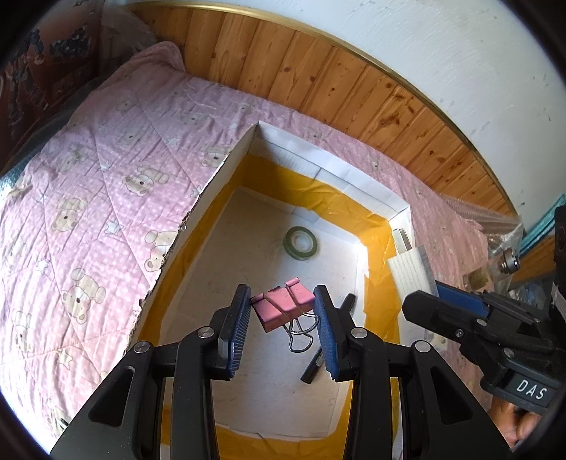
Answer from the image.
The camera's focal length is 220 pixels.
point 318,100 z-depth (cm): 48
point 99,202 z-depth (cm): 22
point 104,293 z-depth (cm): 18
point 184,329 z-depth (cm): 20
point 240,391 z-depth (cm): 19
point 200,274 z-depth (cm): 24
